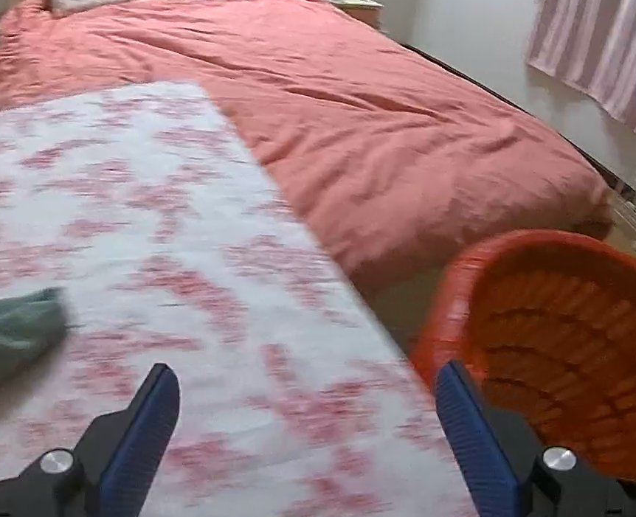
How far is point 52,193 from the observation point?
0.261m

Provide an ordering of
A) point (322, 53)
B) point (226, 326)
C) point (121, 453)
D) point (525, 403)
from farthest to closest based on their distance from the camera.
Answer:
point (322, 53)
point (525, 403)
point (226, 326)
point (121, 453)

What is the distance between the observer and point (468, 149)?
3.094 feet

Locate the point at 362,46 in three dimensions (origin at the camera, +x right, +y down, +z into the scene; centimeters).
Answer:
(15.5, -72.9, 143.3)

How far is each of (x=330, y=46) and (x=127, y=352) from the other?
1.427 m

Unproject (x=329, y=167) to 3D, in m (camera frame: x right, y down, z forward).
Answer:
(0.020, -0.160, 0.789)

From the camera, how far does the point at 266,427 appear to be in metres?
0.174

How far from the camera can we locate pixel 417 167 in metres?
0.845

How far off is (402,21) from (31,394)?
10.514ft

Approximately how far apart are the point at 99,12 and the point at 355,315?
6.011 feet

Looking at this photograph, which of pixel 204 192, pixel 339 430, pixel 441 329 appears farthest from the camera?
pixel 204 192

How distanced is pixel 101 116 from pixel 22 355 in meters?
0.251

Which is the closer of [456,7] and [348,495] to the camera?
[348,495]

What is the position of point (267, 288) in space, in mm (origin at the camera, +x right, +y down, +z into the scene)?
(-26, 15, 230)

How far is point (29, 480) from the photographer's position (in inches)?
2.42

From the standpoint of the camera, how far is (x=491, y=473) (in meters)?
0.079

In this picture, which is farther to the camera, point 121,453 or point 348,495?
point 348,495

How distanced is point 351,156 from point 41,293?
707 mm

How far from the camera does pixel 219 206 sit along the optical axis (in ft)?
0.904

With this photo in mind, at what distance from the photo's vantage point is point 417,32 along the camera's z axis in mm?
2850

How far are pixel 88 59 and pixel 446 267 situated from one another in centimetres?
110.8

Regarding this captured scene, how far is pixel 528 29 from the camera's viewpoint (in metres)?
2.177

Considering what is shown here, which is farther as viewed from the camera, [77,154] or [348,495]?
[77,154]
